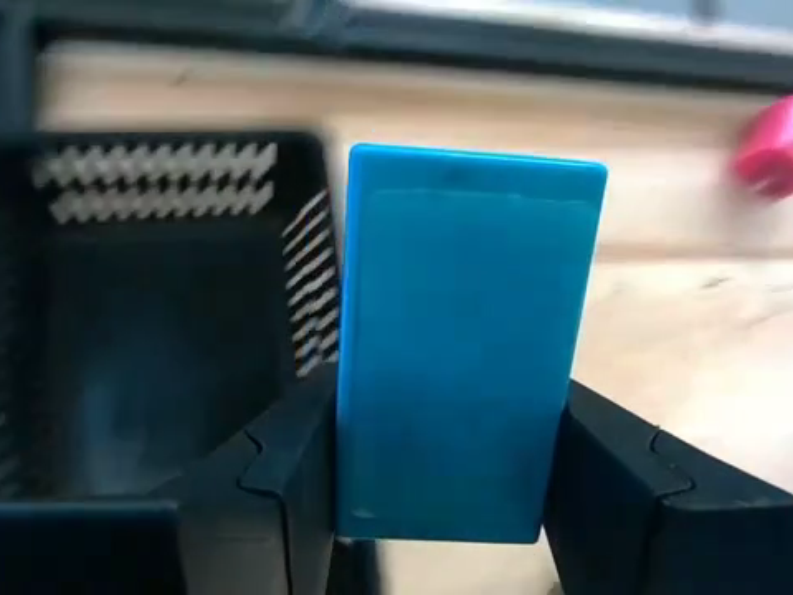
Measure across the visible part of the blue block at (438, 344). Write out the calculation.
Physical span ~ 3.3 cm
Endpoints: (342, 340), (573, 351)
Span in pixels = sqrt((573 - 342)**2 + (351 - 340)**2) = 231 px
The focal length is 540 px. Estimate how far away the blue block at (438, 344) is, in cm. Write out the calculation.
Depth = focal length * physical span / span in pixels = 540 * 3.3 / 231 = 7.7 cm
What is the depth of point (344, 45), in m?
0.236
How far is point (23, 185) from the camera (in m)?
0.185
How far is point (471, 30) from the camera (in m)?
0.257
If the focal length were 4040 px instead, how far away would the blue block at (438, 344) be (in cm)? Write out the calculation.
Depth = focal length * physical span / span in pixels = 4040 * 3.3 / 231 = 57.7 cm
